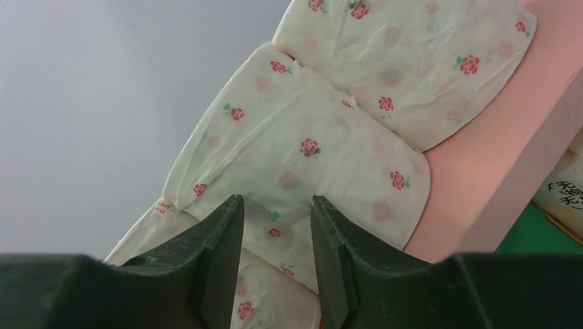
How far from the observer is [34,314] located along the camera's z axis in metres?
0.029

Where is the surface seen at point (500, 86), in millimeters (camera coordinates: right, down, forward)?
(106, -40, 161)

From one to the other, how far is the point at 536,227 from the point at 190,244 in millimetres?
188

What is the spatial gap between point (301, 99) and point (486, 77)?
0.095 metres

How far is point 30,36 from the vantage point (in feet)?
1.652

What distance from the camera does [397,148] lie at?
6.75 inches

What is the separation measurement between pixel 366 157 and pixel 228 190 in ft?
0.229

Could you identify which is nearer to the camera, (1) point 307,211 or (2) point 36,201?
(1) point 307,211

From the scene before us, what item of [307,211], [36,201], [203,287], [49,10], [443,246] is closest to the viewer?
[203,287]

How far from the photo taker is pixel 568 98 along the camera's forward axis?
12.6 centimetres

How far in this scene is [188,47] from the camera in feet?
1.622

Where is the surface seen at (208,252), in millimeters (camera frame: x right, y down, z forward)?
(-21, 22, 78)

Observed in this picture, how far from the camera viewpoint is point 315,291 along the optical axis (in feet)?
0.553

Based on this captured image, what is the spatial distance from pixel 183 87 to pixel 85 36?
18.1 centimetres

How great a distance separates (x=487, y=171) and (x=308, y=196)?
0.078 m

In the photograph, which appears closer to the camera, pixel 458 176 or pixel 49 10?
pixel 458 176

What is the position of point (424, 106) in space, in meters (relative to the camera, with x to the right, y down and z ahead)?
(0.072, -0.031, 0.173)

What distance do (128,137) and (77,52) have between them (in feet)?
0.525

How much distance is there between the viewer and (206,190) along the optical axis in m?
0.150

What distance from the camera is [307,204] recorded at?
15.4 centimetres

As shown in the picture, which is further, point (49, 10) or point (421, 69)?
point (49, 10)

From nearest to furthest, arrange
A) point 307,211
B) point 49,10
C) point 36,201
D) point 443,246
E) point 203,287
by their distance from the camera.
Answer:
1. point 203,287
2. point 443,246
3. point 307,211
4. point 49,10
5. point 36,201

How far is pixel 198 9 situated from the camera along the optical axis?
0.484 m
